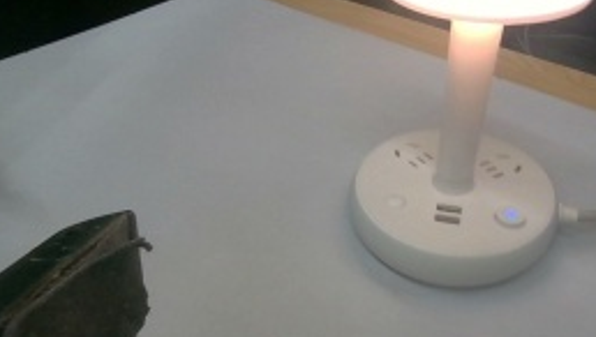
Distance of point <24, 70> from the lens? 50.4 centimeters.
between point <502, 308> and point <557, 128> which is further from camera Point <557, 128>.
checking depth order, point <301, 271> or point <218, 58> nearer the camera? Point <301, 271>.
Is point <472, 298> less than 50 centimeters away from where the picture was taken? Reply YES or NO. YES.
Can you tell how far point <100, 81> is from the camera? 47.6 centimeters.
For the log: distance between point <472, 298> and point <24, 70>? 46.0 centimeters.
